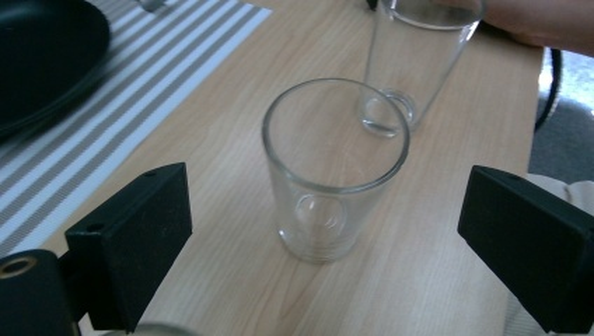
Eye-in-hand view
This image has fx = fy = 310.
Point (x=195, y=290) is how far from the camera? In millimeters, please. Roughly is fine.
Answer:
Estimated at 201 millimeters.
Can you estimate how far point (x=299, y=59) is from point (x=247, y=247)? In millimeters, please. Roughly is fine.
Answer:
Roughly 203 millimeters.
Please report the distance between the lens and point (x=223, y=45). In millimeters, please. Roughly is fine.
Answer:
It's 329 millimeters away.
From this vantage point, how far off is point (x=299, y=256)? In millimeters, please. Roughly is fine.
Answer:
Somewhere near 211 millimeters.
